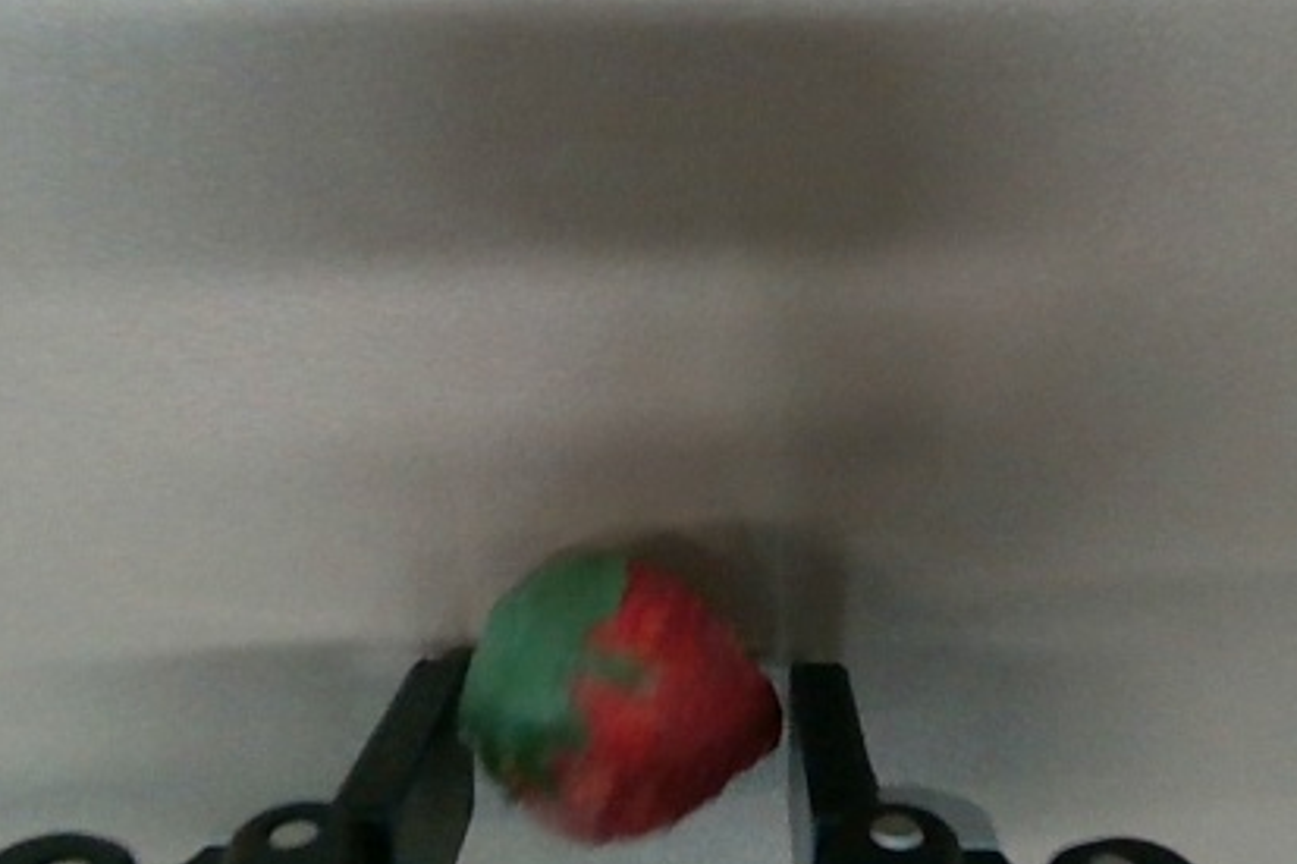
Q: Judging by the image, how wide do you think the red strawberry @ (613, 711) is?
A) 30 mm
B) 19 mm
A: A
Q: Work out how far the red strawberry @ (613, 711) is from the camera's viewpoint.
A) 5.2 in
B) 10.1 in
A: A
